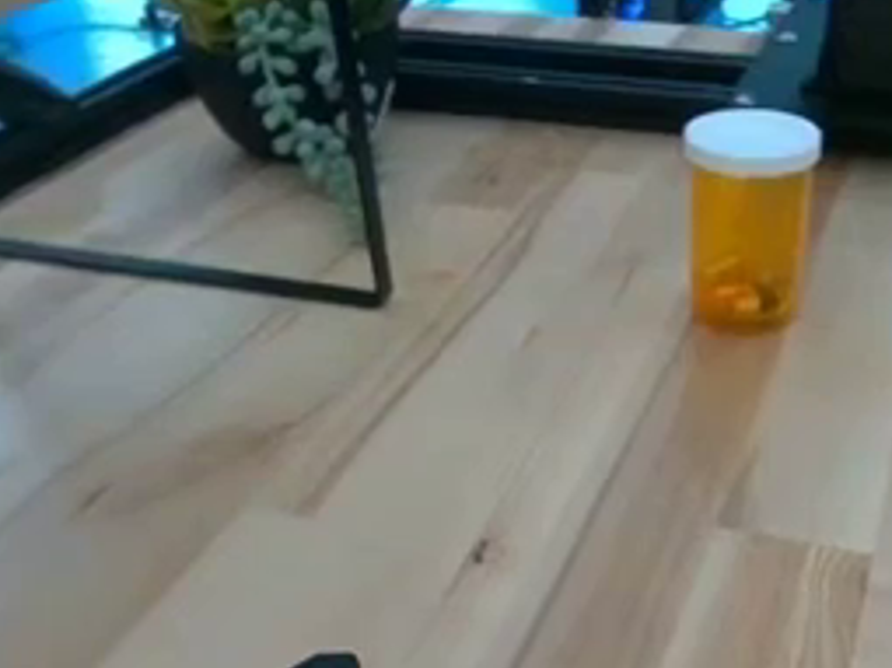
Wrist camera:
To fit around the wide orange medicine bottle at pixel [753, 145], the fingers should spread 1.5 in.
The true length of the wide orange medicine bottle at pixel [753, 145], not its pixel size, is 2.9 in.
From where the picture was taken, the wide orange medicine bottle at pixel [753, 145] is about 14.7 in away.
